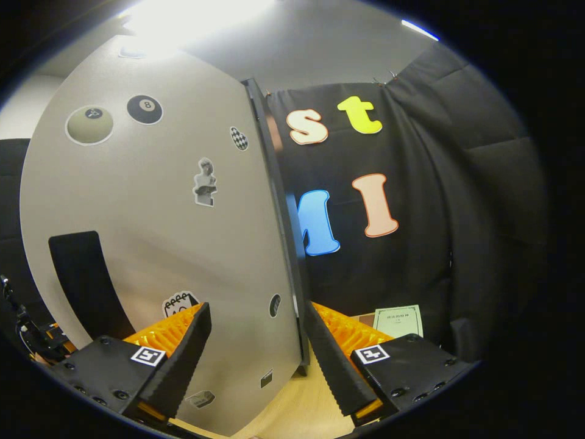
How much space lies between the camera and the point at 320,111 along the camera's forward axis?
922 mm

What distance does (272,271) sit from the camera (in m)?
0.33

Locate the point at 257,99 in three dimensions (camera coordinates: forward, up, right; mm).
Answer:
(358, 308, -63)

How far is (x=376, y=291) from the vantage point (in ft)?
2.76

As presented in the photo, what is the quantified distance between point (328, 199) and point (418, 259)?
54.4 centimetres

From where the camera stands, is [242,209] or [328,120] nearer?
[242,209]

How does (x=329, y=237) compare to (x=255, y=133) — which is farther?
(x=329, y=237)

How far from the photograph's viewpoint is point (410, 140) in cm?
78.3

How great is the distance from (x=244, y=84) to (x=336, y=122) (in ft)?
2.21

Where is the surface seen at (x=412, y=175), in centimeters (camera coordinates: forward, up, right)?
(79.2, 23.2, 58.4)

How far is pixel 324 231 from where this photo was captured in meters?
0.87

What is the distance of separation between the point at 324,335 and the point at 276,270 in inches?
9.88

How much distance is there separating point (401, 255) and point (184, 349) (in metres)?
0.95

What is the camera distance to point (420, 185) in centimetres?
76.8

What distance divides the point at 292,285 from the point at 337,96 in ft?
3.74

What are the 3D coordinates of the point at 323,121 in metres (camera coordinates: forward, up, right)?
(0.914, 0.586, 0.187)

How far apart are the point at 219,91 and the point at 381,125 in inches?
35.59

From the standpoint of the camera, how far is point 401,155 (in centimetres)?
83.1

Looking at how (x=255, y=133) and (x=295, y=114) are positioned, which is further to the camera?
(x=295, y=114)

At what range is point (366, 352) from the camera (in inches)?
2.65

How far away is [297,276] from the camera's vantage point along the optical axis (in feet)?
1.19
